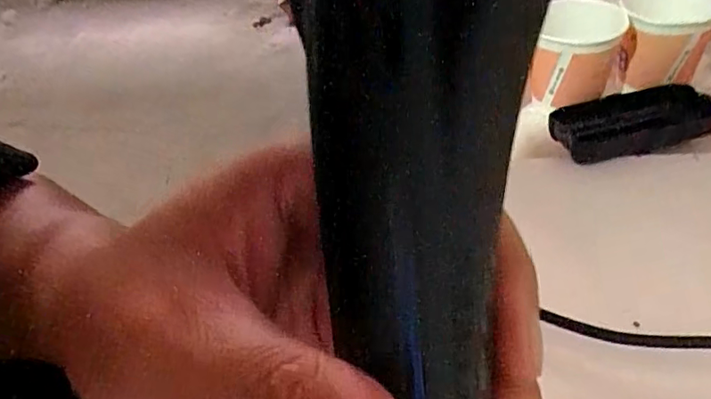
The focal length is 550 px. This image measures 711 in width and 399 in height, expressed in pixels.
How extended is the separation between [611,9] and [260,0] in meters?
1.961

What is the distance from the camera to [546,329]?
0.272m

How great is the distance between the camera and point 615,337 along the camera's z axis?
0.266m

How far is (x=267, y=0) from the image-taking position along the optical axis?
216.4cm

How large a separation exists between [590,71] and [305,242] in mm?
334

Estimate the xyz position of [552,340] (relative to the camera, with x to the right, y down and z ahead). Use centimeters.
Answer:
(9.8, 7.0, 27.0)

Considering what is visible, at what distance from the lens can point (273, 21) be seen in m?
2.085

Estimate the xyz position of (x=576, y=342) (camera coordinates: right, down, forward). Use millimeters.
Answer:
(109, 71, 269)

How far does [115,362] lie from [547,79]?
1.244ft

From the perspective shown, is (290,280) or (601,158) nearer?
(290,280)

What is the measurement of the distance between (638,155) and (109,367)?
0.352 metres

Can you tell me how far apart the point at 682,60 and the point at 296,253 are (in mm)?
379

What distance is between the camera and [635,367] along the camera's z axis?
0.264 m

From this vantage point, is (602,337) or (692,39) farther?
(692,39)

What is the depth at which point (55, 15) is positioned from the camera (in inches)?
92.92

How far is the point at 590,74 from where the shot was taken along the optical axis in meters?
0.400

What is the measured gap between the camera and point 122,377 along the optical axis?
0.122 metres

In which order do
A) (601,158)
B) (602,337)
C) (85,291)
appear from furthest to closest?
(601,158), (602,337), (85,291)

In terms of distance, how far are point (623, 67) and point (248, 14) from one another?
1.924 metres

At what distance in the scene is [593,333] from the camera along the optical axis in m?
0.269

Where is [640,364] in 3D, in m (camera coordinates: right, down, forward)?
(0.138, 0.080, 0.264)

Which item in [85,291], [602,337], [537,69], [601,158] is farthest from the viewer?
[537,69]

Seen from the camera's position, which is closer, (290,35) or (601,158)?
(601,158)
